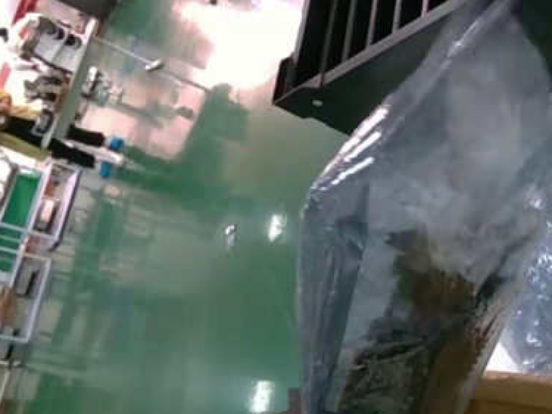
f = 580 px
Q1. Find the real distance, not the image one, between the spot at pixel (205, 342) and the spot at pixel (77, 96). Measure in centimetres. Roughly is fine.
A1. 260 centimetres

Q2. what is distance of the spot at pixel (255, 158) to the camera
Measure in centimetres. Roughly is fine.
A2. 293 centimetres

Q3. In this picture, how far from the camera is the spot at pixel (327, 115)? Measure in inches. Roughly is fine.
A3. 25 inches

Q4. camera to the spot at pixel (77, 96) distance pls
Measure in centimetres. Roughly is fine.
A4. 449 centimetres

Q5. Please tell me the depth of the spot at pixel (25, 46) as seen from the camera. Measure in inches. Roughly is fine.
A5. 178 inches

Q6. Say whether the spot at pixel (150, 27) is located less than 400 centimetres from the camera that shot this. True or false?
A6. false

